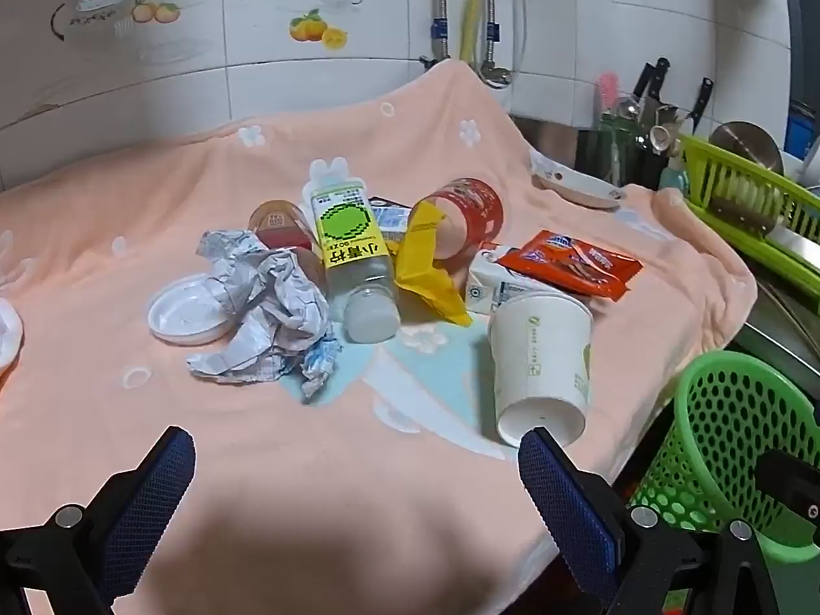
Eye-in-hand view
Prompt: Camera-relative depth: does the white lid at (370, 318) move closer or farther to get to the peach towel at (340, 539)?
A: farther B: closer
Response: B

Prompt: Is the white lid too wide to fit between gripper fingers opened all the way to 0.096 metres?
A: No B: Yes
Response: A

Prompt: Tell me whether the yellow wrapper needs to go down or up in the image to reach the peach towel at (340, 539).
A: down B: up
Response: A

